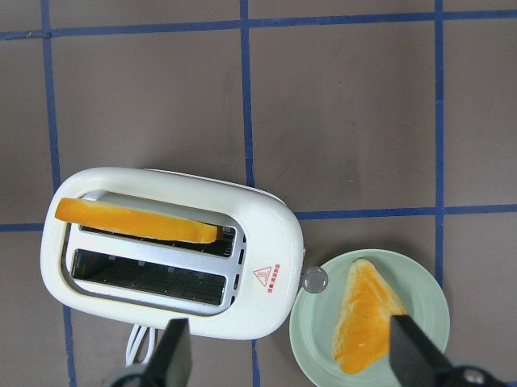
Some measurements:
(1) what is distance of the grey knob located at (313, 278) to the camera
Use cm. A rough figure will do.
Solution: 34 cm.
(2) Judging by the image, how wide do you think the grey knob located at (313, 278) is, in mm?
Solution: 25 mm.
